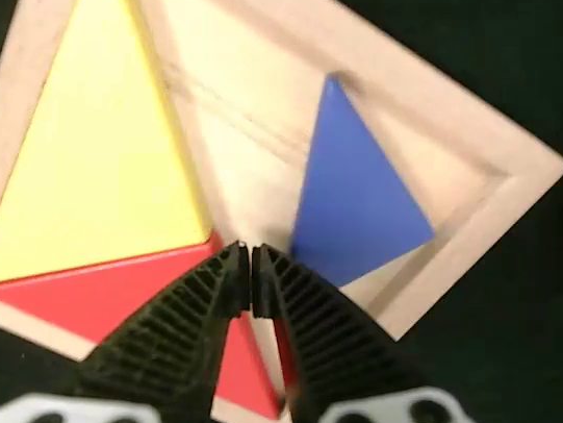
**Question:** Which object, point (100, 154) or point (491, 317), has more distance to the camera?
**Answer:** point (491, 317)

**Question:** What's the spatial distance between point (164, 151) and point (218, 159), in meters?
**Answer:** 0.013 metres

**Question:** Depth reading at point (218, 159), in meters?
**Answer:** 0.120 metres

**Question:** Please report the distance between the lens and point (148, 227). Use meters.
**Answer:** 0.125 metres

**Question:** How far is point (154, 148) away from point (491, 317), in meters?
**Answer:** 0.109 metres

